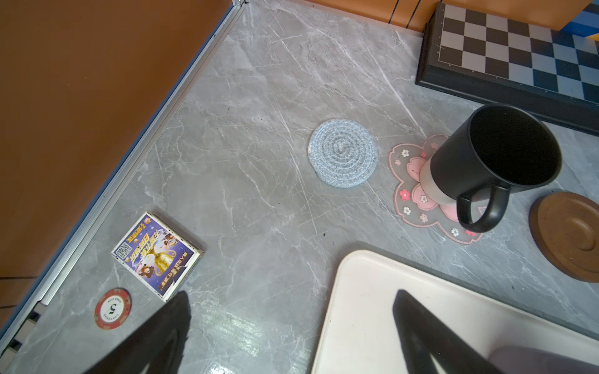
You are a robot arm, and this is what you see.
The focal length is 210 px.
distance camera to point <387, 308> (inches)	9.7
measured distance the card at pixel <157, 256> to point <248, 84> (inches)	11.0
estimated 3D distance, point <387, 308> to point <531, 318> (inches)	6.4
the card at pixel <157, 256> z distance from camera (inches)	9.8
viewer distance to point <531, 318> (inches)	9.5
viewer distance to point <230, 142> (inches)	12.8
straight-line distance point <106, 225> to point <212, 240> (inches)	5.7
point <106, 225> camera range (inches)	11.0
